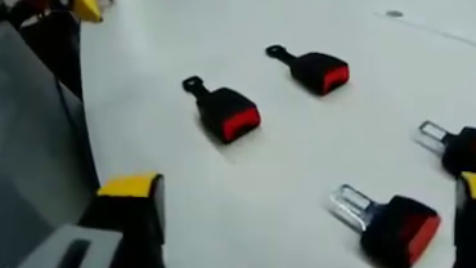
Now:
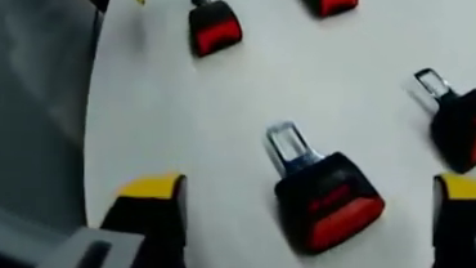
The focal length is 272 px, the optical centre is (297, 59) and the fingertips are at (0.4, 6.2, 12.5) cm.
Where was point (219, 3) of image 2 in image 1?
[225, 90]
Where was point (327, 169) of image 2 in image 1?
[398, 207]
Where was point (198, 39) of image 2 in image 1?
[222, 128]
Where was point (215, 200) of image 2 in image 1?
[307, 260]
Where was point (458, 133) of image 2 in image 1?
[466, 159]
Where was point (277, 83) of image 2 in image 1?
[310, 156]
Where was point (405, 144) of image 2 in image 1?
[429, 179]
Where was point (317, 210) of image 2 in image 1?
[404, 237]
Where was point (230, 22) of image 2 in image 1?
[249, 109]
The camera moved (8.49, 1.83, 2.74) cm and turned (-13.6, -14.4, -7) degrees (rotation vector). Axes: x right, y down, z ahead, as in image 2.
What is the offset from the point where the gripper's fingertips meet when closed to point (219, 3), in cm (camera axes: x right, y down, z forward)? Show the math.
Match in image 1: (225, 90)
Lens distortion: small
Corrected for the turn = (225, 90) rotated by (13.6, 14.4, 7) degrees = (296, 20)
Parallax in x = 296 - 219 = 77 px
Pixels from centre = 296 - 297 = -1 px
Depth = (focal length × move right - pixels from centre × move ahead) / parallax = (272 × 8.49 - (-1) × 2.74) / 77 = (2309.28 - (-2.74)) / 77 = 2312.02 / 77 = 30.0 cm
Right of the camera ≈ -9.0 cm
Down from the camera ≈ -6.5 cm
Offset = (right, down, depth) - fingertips = (-9.0, -6.5, 30.0) - (0.4, 6.2, 12.5) = (-9.4, -12.7, 17.5) cm
Between the fingers? no
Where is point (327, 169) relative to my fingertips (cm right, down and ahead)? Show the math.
Match in image 1: (398, 207)
Lens distortion: too large to triangulate
Depth ≈ 13.6 cm
Right of the camera ≈ 1.6 cm
Down from the camera ≈ 5.8 cm
Offset = (right, down, depth) - fingertips = (1.6, 5.8, 13.6) - (0.4, 6.2, 12.5) = (1.2, -0.4, 1.1) cm
Between the fingers? maybe
